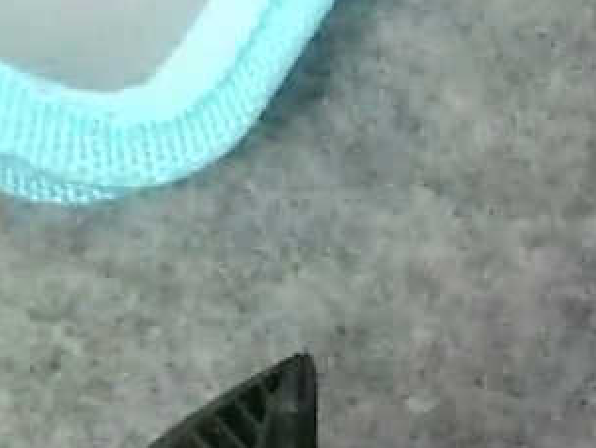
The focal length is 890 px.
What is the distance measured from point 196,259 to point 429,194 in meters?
0.038

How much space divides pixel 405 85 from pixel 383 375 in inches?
1.81

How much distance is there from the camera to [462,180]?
0.140m

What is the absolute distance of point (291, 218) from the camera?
0.455 ft

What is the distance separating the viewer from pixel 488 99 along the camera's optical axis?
14.2 centimetres

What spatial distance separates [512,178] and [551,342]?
27 millimetres

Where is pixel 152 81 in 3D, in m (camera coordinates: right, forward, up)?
(-0.021, 0.135, 0.021)

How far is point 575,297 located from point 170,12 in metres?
0.078

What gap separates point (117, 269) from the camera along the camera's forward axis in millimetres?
137

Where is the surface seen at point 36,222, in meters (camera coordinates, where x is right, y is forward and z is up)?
(-0.038, 0.137, 0.000)

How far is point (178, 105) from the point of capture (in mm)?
134

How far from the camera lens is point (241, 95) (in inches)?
5.31

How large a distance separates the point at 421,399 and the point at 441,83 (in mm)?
50

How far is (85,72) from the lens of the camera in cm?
13.9

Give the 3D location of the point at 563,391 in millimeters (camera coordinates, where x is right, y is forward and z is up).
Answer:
(42, 138, -27)

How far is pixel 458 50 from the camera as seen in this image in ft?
0.466

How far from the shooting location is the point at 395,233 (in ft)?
0.457
